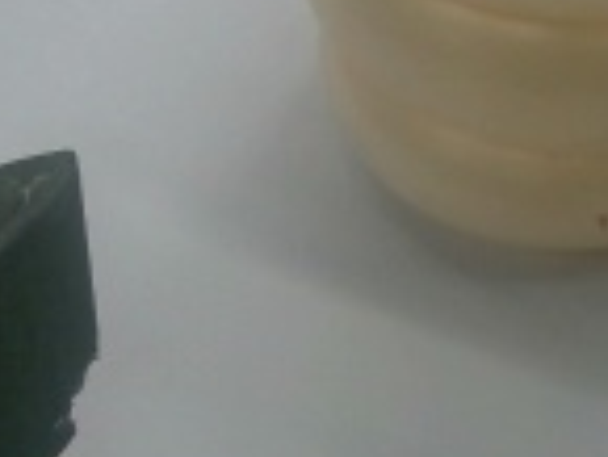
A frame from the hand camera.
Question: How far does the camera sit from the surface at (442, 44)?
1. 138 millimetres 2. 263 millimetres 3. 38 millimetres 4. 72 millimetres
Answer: 1. 138 millimetres

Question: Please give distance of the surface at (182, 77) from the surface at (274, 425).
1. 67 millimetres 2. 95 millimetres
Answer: 2. 95 millimetres

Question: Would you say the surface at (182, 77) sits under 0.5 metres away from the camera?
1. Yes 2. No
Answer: 1. Yes

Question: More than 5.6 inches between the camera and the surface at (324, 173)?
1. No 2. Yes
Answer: 2. Yes

